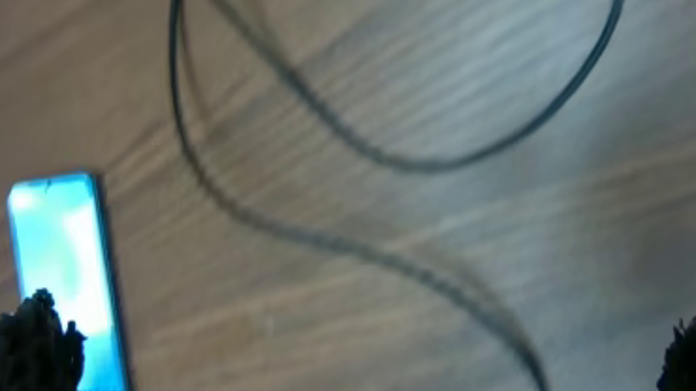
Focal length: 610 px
- How far apart sideways are the gripper tips and the phone, and in what direction, in millimetres? Reply in plain English.
- Just about 215 mm to the left.
